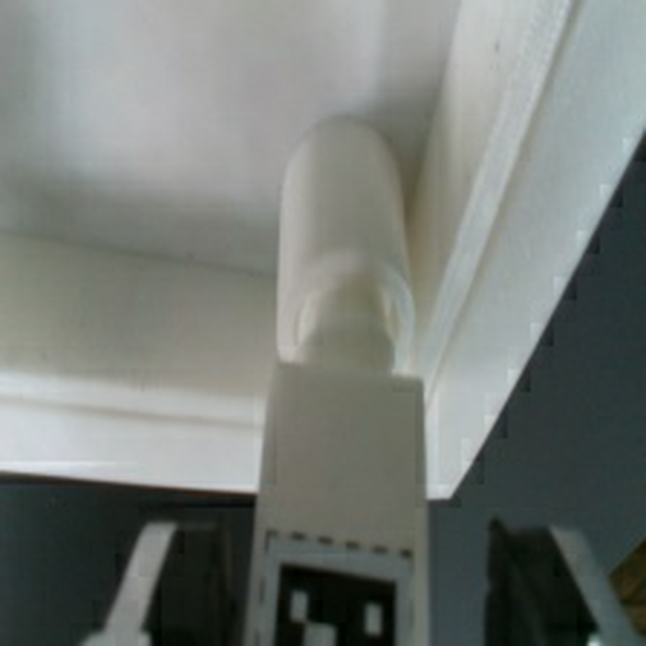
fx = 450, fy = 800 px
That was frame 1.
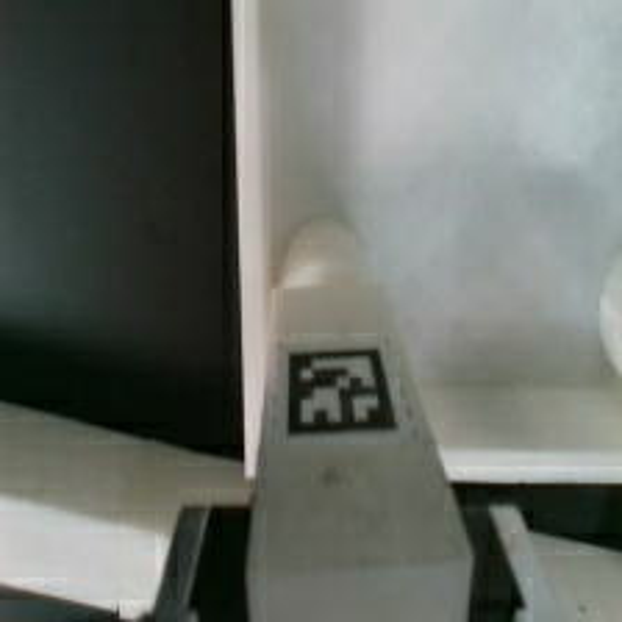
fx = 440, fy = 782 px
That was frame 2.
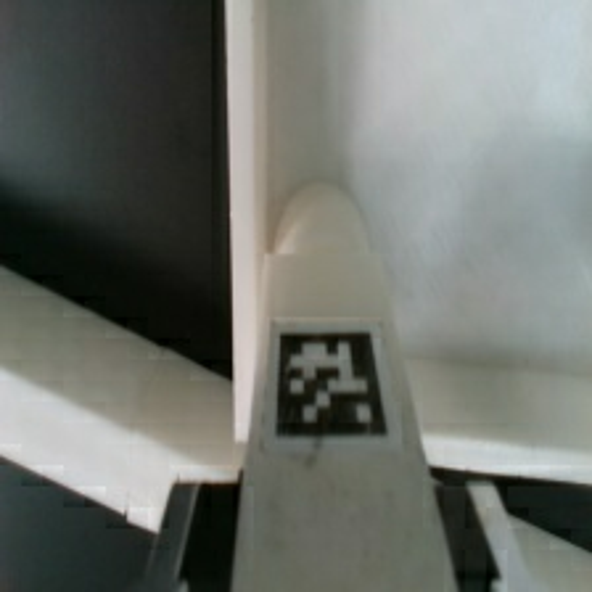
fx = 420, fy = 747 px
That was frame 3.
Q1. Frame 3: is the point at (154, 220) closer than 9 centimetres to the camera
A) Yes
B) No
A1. B)

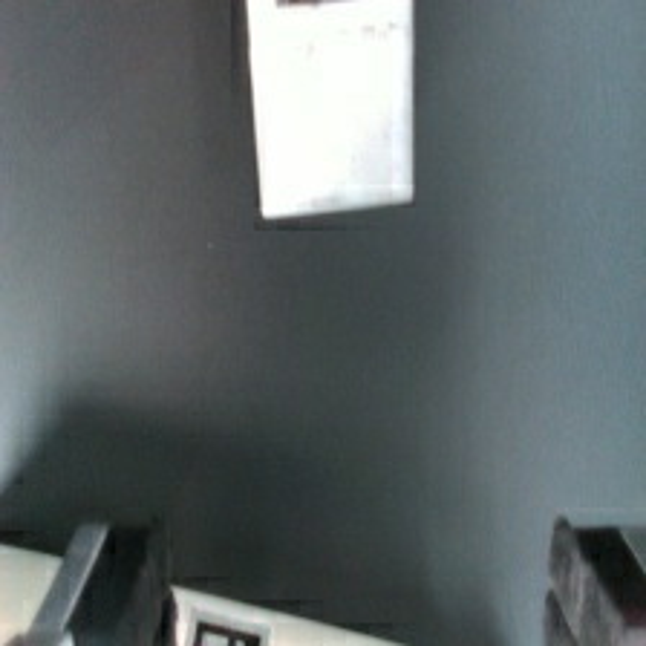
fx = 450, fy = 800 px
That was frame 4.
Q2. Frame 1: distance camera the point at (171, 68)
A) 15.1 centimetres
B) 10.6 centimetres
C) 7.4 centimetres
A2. B)

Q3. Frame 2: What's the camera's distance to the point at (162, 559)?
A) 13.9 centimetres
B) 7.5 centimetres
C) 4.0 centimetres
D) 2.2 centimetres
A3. A)

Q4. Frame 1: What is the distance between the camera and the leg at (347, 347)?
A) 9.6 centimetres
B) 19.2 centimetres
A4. A)

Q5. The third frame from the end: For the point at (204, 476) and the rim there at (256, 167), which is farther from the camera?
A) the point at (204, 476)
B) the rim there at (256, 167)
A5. A)

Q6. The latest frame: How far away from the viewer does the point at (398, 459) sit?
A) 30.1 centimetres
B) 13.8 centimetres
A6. B)

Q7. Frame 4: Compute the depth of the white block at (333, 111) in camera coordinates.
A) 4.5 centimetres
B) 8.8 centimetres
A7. B)

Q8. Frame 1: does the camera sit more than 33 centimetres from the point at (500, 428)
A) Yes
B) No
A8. B)

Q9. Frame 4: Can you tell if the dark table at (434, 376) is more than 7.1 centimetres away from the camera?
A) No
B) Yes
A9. B)

